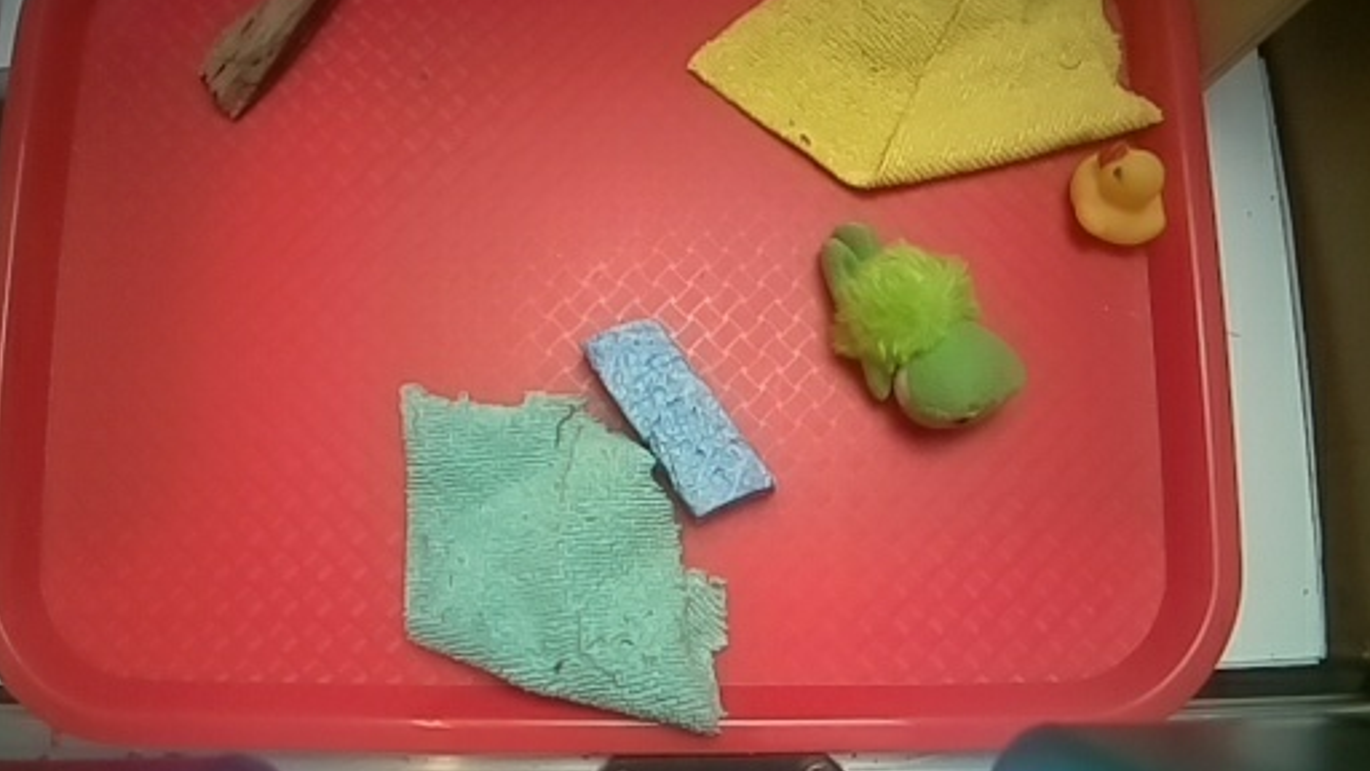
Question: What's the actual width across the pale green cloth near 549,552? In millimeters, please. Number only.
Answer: 93

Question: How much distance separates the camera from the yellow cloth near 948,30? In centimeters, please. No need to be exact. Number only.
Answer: 31

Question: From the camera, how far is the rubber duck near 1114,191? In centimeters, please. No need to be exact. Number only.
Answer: 30

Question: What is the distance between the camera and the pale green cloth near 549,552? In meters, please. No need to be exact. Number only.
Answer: 0.29

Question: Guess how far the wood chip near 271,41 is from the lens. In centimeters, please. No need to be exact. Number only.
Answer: 32

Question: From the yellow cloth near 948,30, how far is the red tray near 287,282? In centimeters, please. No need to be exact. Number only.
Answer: 26

